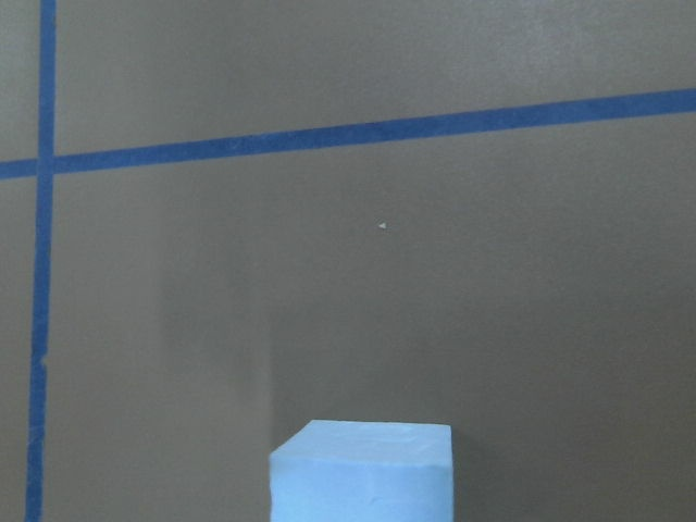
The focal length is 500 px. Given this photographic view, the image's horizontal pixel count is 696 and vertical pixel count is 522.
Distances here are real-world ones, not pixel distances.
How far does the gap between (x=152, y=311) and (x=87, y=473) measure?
0.285 ft

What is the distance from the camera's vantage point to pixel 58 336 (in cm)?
25.8

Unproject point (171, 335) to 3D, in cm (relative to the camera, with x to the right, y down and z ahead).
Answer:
(-8.7, 3.7, 24.6)

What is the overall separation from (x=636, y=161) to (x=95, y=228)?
259mm

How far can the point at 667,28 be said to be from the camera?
21.5cm

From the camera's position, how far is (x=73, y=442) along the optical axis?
0.252m

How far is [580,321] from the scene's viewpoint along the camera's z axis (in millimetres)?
211

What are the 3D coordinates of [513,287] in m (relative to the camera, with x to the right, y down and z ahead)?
(0.072, 0.012, 0.217)

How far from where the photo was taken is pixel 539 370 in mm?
212

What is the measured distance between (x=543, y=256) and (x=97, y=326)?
218 mm

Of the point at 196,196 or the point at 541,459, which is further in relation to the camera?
the point at 196,196

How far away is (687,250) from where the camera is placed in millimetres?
206

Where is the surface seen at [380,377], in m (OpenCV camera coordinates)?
(0.014, 0.053, 0.225)

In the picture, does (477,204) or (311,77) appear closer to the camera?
(477,204)

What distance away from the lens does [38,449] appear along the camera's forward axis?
10.05 inches

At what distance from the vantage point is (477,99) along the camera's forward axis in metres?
0.228

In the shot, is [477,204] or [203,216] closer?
[477,204]

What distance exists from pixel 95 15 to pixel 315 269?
0.616 ft

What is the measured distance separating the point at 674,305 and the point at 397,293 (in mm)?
114

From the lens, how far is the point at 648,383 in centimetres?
20.4

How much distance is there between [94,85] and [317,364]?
19.0 cm
